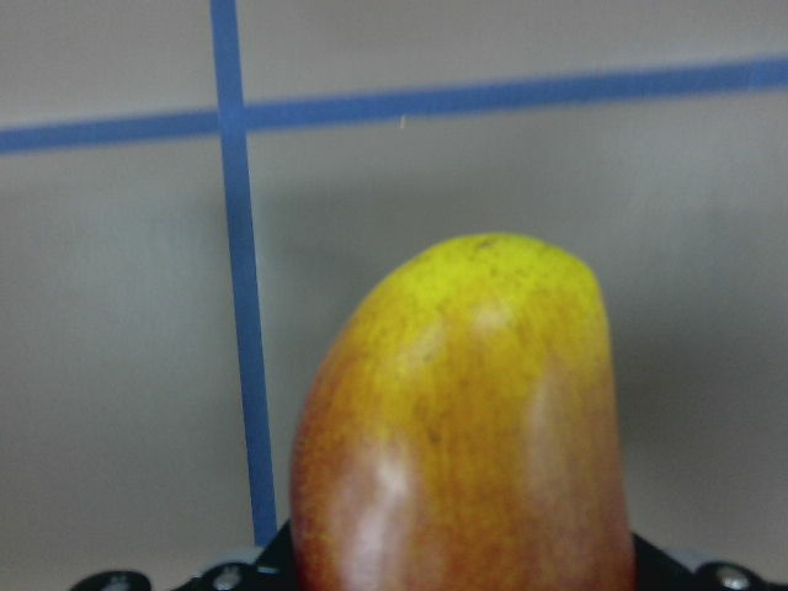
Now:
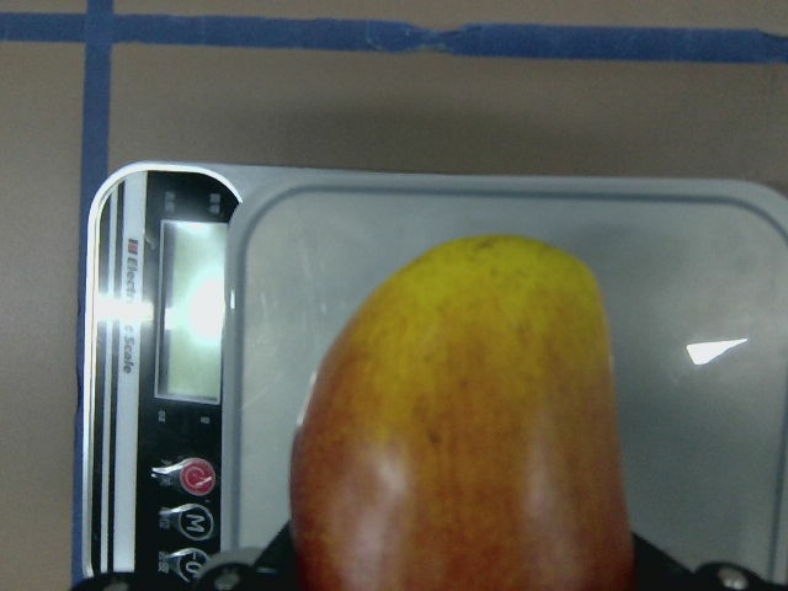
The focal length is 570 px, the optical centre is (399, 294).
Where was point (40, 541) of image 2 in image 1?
[181, 32]
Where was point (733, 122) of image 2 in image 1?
out of view
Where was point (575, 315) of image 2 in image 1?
moved
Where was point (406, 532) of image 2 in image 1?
moved
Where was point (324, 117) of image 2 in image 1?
out of view
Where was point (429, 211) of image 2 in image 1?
out of view
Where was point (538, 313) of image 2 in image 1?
moved
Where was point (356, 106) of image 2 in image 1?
out of view
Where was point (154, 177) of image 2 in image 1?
out of view
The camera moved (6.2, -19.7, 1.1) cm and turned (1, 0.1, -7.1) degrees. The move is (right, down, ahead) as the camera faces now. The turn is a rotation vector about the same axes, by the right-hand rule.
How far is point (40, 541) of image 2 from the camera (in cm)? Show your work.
Match in image 1: (181, 32)
Lens distortion: small
Without the rotation = (181, 32) rotated by (-1, -0.1, 7.1) degrees = (215, 19)
Parallax in y = 19 − 541 = -522 px
Pixels from centre = 19 − 294 = -275 px
Depth = (focal length × move down − pixels from centre × move ahead) ÷ parallax = (570 × (-19.7) − (-275) × 1.1) ÷ (-522) = (-11229 − (-302.5)) ÷ (-522) = -10926.5 ÷ (-522) = 20.9 cm
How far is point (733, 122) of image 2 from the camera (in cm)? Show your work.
Match in image 1: out of view, so can't triangulate
Estimated depth ≈ 17.0 cm
